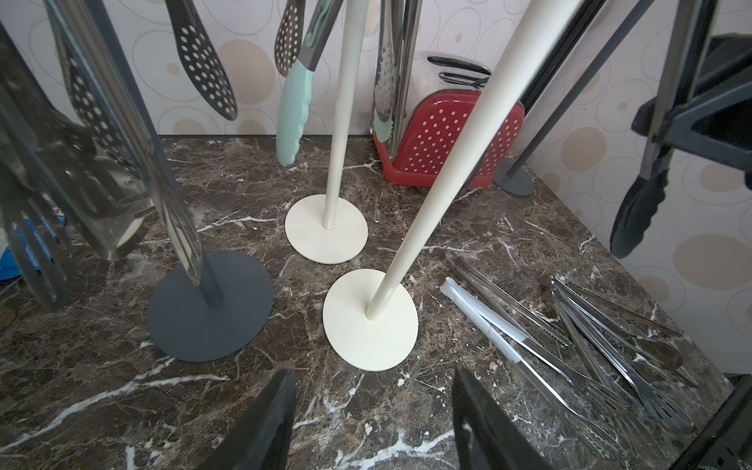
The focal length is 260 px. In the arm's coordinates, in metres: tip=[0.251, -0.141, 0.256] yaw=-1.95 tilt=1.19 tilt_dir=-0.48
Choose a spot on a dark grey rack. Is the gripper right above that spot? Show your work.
Dark grey rack: at (212, 305)
Going straight down, the gripper lands at: (316, 443)
Gap right in the picture ≈ -0.145 m
Gap up in the picture ≈ 0.126 m
Picture right, in the arm's axes = (cos(yaw), sin(yaw)) = (cos(-1.95), sin(-1.95)) = (-0.370, -0.929)
Picture up, in the arm's axes = (-sin(yaw), cos(yaw)) = (0.929, -0.370)
Move = gap right · picture right + gap up · picture up = -0.145 · (-0.370, -0.929) + 0.126 · (0.929, -0.370) = (0.171, 0.088) m
New position = tip + move = (0.251, -0.141) + (0.171, 0.088) = (0.422, -0.053) m
Length of the move = √(0.171² + 0.088²) = 0.192 m
Lined up (within 0.02 m)? 0.192 ≥ 0.02, so no
